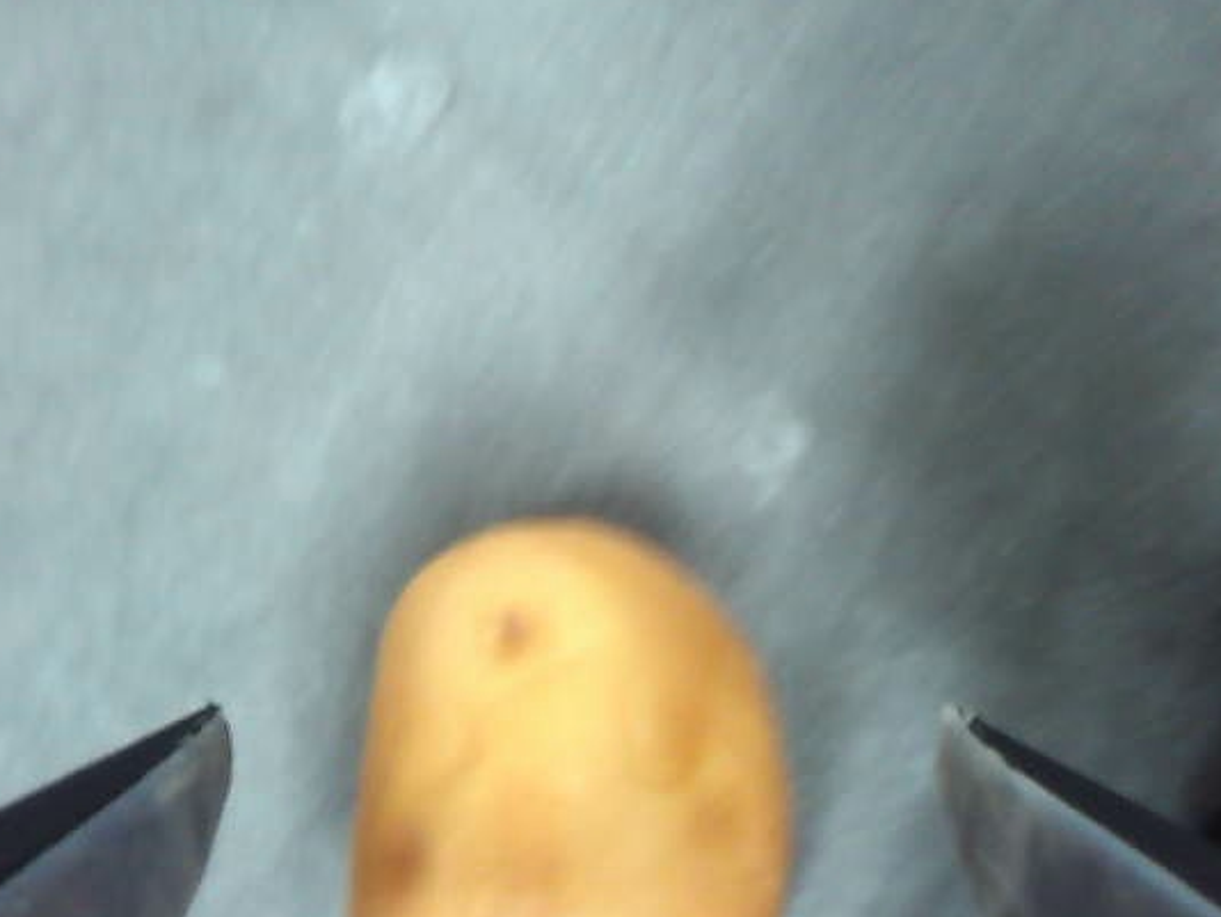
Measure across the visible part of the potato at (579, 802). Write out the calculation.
Actual span ≈ 5.9 cm
Endpoints: (360, 802), (789, 802)
Span in pixels = 789 - 360 = 429 px
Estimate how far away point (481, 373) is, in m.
0.182
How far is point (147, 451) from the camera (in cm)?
17.6
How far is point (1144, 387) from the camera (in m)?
0.190
